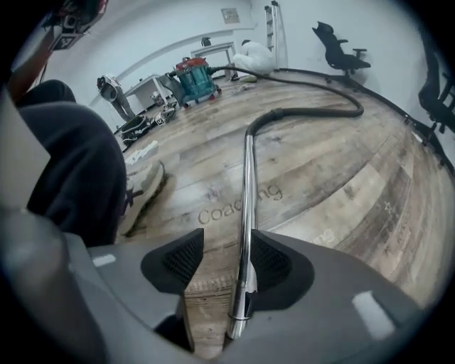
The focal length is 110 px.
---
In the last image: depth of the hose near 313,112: 36.7 cm
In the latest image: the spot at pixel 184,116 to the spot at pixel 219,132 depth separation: 29.6 cm
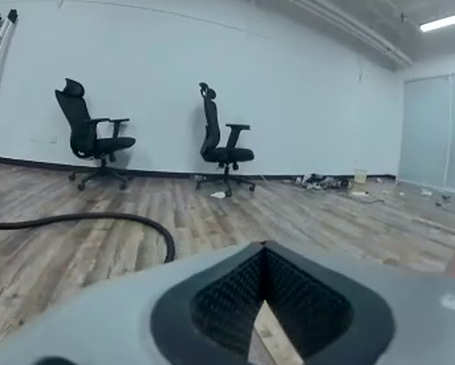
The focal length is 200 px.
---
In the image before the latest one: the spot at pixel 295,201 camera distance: 20.6 cm
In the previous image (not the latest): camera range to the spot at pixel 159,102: 191.1 cm
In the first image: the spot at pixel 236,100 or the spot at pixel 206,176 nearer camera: the spot at pixel 206,176
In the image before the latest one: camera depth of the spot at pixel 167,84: 71.2 cm
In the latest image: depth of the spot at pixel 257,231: 130.5 cm
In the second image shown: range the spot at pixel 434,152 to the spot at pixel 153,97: 508.2 cm
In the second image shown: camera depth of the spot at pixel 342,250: 105.8 cm
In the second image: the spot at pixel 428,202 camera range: 191.0 cm
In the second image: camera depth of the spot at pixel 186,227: 128.8 cm
